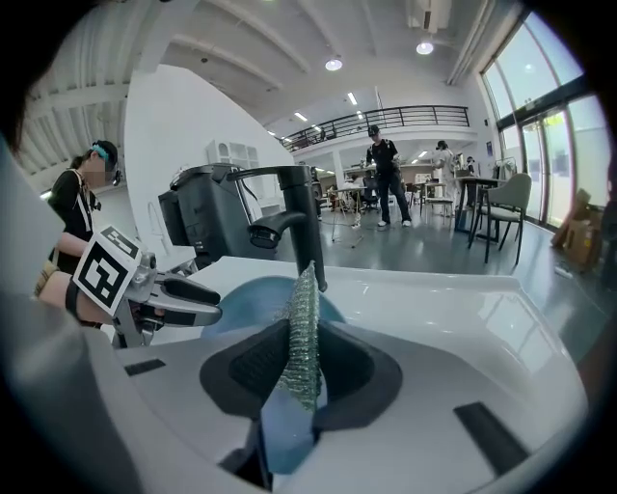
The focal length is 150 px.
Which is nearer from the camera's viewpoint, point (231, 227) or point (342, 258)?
point (231, 227)

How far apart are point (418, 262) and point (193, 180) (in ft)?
6.362

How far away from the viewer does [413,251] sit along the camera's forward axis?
124.6 cm

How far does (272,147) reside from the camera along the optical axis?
3.038 meters

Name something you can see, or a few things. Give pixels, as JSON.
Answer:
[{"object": "green mesh scrubber", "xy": [304, 323]}]

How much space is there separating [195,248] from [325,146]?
4982 millimetres

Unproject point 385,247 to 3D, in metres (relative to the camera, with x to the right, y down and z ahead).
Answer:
(0.861, -0.029, 1.448)

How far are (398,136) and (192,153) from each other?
5.250m

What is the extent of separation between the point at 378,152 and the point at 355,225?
119.9cm

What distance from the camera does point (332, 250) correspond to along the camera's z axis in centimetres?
162.9

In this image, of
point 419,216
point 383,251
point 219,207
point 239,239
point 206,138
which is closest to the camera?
point 219,207

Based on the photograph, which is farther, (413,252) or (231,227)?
(413,252)

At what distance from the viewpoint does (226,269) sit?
0.353 metres

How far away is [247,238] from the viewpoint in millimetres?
1217

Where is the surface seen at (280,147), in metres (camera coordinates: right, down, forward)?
(-0.648, -2.688, 3.306)

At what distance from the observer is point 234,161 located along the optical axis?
2.058 m

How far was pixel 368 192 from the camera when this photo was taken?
3304 millimetres

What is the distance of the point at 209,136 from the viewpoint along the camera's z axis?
1755 millimetres
